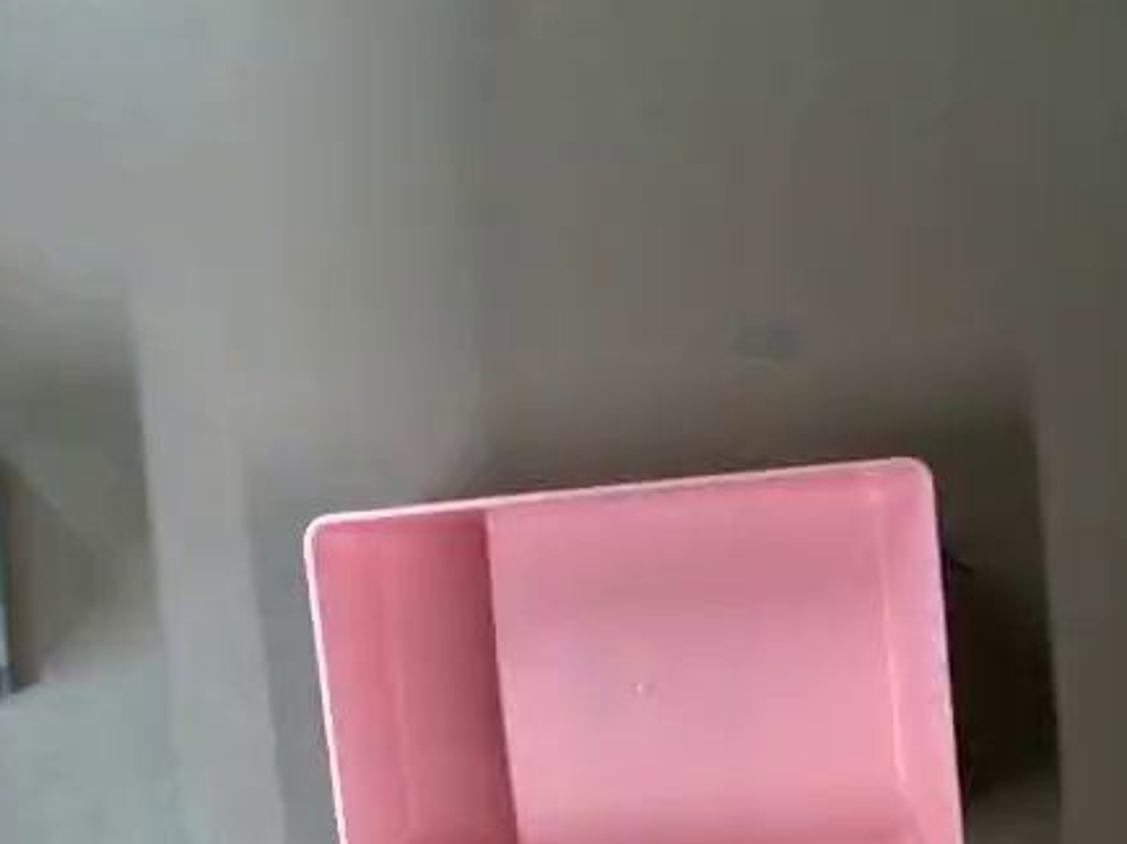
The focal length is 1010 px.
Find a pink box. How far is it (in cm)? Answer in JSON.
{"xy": [640, 715], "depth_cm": 60.6}
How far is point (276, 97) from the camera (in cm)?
59.4
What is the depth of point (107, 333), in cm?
60.1
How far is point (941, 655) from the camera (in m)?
0.509
